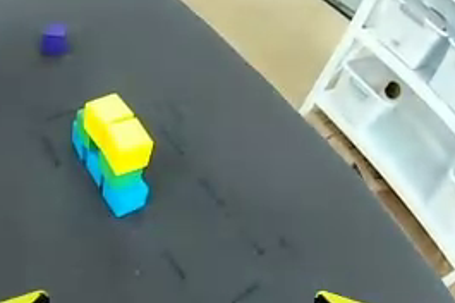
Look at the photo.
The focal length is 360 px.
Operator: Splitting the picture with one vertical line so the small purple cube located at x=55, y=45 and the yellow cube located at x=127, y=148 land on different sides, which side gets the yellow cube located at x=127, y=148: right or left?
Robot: right
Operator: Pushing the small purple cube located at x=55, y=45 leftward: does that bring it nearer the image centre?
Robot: no
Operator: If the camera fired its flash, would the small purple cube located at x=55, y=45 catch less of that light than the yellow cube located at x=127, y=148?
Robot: yes
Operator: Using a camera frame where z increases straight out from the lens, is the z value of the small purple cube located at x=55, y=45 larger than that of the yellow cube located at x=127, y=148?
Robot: yes
